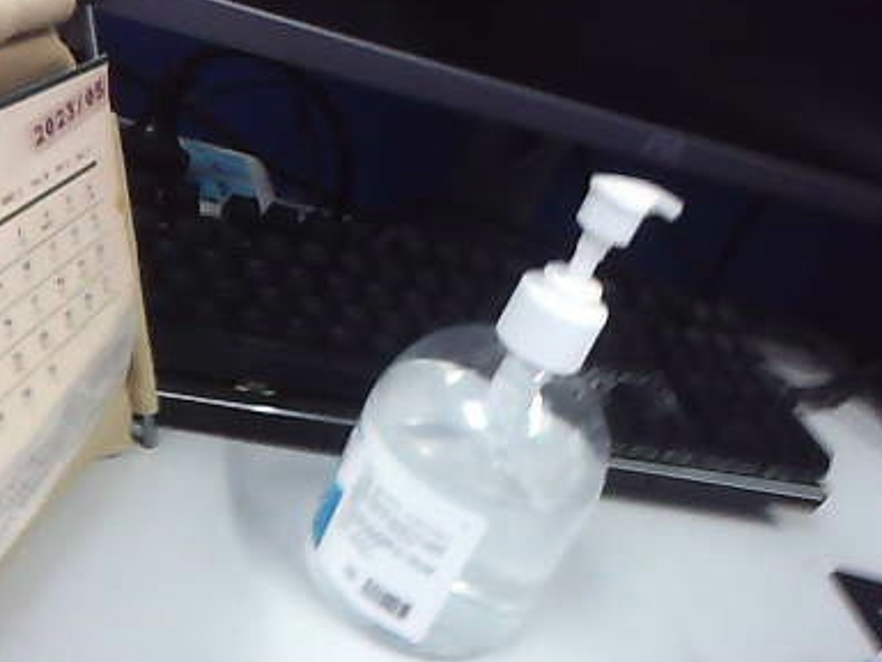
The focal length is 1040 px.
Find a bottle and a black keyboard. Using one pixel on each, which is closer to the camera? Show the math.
Bottle: at (472, 470), depth ≈ 32.5 cm
Black keyboard: at (283, 309), depth ≈ 43.8 cm
Comparison: 32.5 < 43.8
Closer to the camera: bottle
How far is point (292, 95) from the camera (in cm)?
59.1
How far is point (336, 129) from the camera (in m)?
0.557
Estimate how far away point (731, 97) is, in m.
0.500
